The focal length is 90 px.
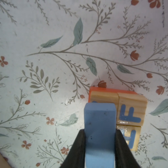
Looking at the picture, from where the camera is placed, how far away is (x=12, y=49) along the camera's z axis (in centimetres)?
13.2

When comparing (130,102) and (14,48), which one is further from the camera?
(14,48)

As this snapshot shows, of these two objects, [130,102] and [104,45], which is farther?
[104,45]

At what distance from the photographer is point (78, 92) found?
0.13 m

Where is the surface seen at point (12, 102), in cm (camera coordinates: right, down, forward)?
(-9.5, 2.3, 14.8)

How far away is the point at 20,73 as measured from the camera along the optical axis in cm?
13.7

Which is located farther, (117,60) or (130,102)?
(117,60)

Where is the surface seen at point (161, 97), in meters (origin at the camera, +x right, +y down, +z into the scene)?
(0.104, 0.018, 0.111)

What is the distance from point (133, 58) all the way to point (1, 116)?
0.20 metres

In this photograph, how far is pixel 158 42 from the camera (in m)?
0.10

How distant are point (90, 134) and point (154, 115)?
9.8 cm

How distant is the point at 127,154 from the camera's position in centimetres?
5.9

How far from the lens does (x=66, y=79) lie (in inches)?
5.04

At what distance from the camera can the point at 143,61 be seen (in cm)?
10.6

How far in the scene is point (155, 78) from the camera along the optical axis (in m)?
0.11

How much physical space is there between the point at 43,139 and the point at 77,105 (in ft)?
0.24
